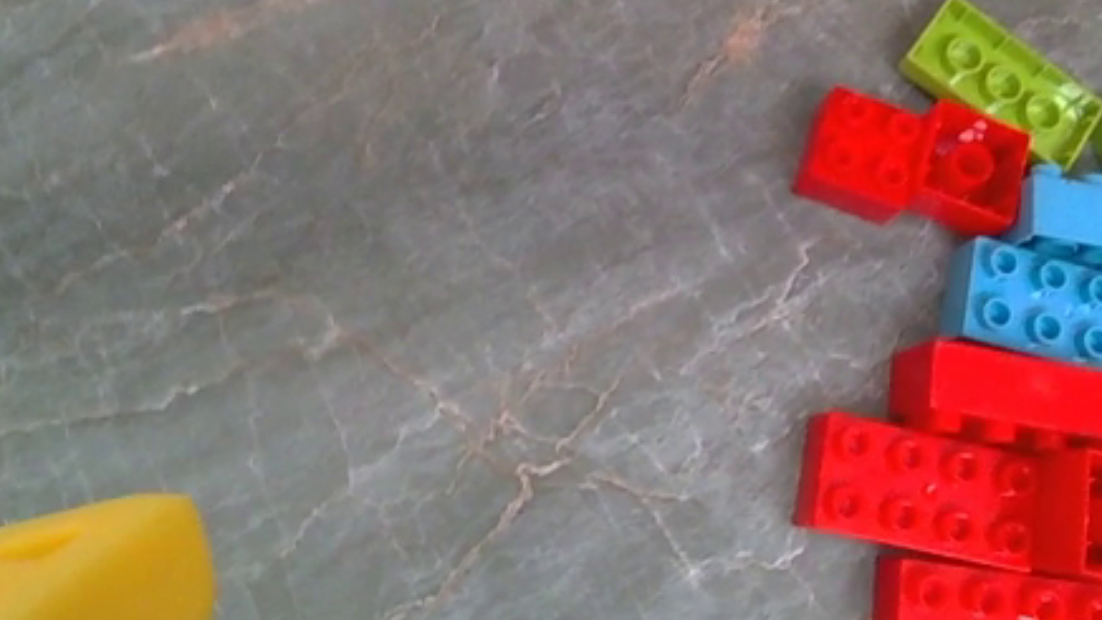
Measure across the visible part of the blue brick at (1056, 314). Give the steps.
True size ≈ 2.9 cm
Edge pixels: (1047, 354), (1068, 263)
Size in pixels = √((1068 − 1047)² + (354 − 263)²) = 93 px
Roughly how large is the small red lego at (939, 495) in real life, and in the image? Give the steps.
True size ≈ 6.4 cm
Edge pixels: (805, 466), (1030, 516)
Size in pixels = √((1030 − 805)² + (516 − 466)²) = 230 px
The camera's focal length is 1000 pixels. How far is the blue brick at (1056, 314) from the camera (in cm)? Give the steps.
Distance = focal length × true size / size in pixels = 1000 × 2.9 / 93 = 31.2 cm
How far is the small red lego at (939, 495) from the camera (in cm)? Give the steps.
Distance = focal length × true size / size in pixels = 1000 × 6.4 / 230 = 27.8 cm
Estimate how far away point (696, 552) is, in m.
0.28
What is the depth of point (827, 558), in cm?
28.1
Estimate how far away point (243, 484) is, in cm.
26.1
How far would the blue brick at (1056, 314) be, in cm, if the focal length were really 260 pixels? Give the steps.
Distance = focal length × true size / size in pixels = 260 × 2.9 / 93 = 8.1 cm
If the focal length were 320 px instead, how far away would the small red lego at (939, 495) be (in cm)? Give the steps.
Distance = focal length × true size / size in pixels = 320 × 6.4 / 230 = 8.9 cm
